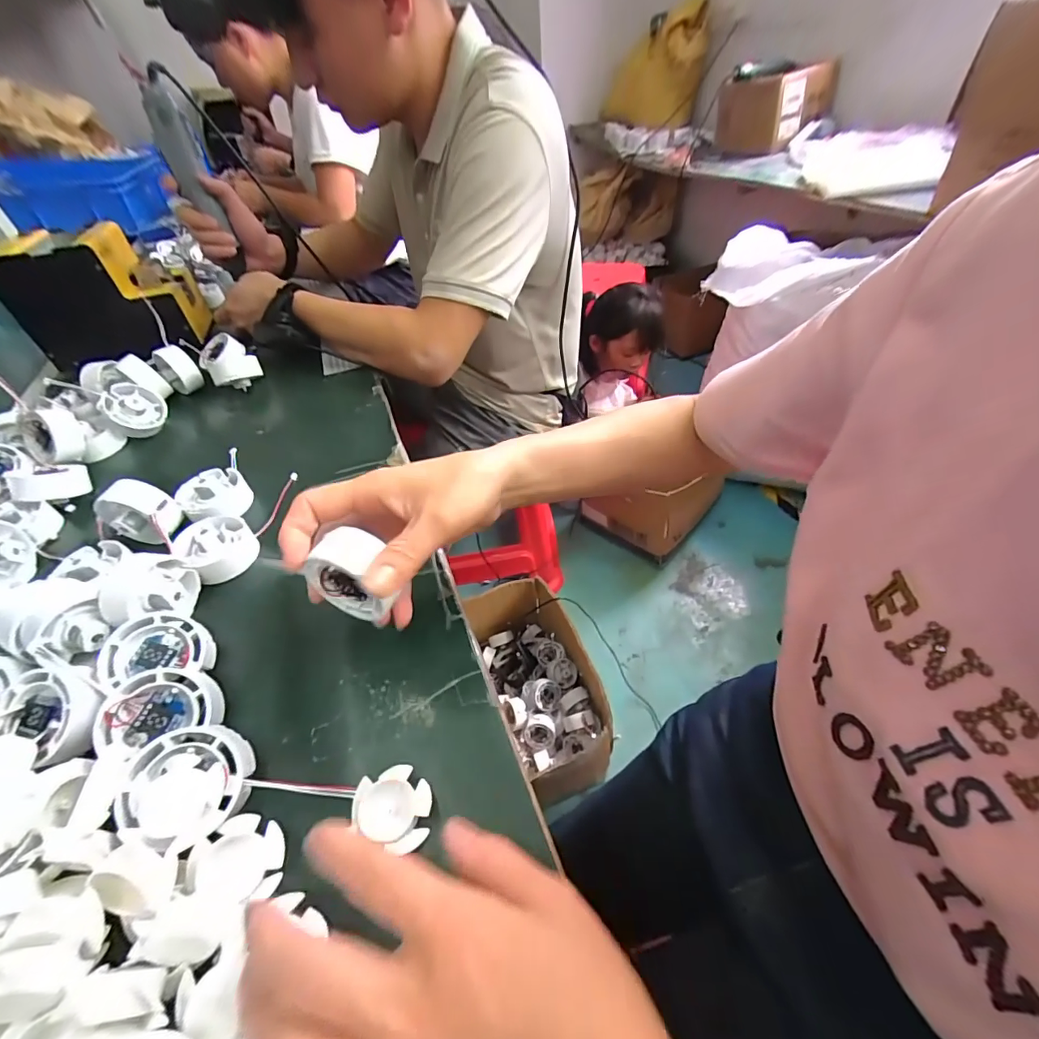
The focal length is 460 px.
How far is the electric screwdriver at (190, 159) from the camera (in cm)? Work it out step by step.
Opposite edges: (152, 62), (232, 234)
True size across the view ≈ 23.9 cm
Size in the image = sqrt((232 - 152)^2 + (234 - 62)^2) = 190 px
Distance = focal length * true size / size in the image = 460 * 23.9 / 190 = 57.9 cm
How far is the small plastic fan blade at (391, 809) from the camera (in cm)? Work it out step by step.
Opposite edges: (399, 764), (399, 855)
True size across the view ≈ 4.7 cm
Size in the image = 855 - 764 = 91 px
Distance = focal length * true size / size in the image = 460 * 4.7 / 91 = 23.8 cm
